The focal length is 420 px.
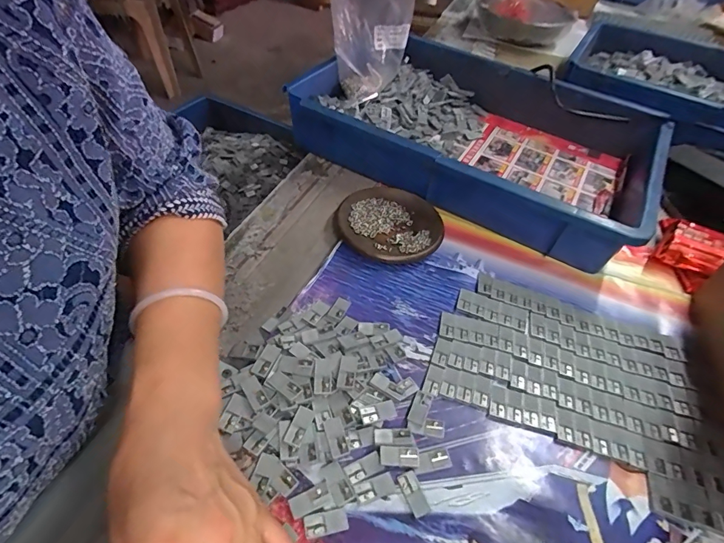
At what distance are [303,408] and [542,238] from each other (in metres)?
0.303

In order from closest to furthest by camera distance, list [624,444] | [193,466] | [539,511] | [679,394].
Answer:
[193,466]
[539,511]
[624,444]
[679,394]

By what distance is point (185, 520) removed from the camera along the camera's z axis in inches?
7.97

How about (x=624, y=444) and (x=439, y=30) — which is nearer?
(x=624, y=444)

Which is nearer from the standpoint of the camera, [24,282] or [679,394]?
[24,282]

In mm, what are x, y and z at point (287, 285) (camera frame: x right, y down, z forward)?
(-71, 13, 405)

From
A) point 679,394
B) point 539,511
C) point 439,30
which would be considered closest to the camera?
point 539,511

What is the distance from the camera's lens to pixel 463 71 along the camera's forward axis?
66.2 cm

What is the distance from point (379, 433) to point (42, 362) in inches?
8.44

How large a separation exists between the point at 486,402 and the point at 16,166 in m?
0.337

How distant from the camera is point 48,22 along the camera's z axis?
0.195 metres

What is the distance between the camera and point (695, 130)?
0.555 metres

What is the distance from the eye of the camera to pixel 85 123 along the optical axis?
21.8 centimetres

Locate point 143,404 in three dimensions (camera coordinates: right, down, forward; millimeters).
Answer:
(-125, 76, 243)

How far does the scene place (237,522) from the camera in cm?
21.8

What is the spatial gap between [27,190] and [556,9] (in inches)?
38.56

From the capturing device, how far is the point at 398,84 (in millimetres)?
627

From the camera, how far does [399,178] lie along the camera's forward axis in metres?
0.488

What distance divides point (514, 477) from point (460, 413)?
0.187 feet

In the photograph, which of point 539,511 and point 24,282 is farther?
point 539,511

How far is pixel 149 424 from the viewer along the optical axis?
0.771ft

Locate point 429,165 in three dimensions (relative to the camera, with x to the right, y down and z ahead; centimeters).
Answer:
(7.1, -11.1, 44.4)

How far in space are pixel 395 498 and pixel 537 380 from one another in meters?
0.159
